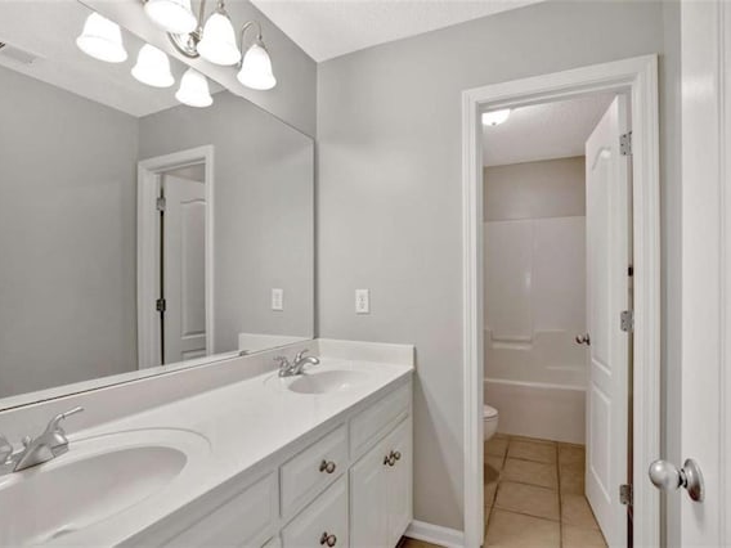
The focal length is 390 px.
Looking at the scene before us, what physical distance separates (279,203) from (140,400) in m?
1.08

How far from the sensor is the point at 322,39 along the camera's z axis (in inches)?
77.3

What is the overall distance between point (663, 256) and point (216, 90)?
184 cm

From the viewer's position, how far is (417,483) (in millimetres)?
1900

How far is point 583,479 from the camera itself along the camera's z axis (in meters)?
2.49

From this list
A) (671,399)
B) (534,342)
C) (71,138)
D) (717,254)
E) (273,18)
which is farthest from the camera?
(534,342)

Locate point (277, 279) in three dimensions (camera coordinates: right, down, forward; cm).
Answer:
(-44, 3, 195)

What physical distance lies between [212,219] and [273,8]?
987 mm

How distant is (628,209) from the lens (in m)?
1.66

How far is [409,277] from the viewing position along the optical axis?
192 centimetres

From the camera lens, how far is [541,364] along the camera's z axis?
3.58 meters

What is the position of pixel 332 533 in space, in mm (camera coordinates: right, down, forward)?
(-102, 803, 1223)

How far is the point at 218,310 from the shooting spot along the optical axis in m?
1.61

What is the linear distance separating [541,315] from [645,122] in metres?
2.42

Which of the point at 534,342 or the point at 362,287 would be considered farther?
the point at 534,342

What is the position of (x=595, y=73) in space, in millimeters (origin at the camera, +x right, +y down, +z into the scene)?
(919, -801, 1578)

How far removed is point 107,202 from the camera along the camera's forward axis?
3.89 feet

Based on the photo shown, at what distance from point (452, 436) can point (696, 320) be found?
4.61 ft

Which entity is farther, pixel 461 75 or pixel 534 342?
pixel 534 342

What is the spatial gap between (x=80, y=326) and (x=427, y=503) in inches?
64.4

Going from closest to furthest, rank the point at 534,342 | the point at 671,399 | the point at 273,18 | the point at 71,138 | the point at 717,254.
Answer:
the point at 717,254 → the point at 71,138 → the point at 671,399 → the point at 273,18 → the point at 534,342

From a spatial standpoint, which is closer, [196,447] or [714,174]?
[714,174]

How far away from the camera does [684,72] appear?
2.19ft
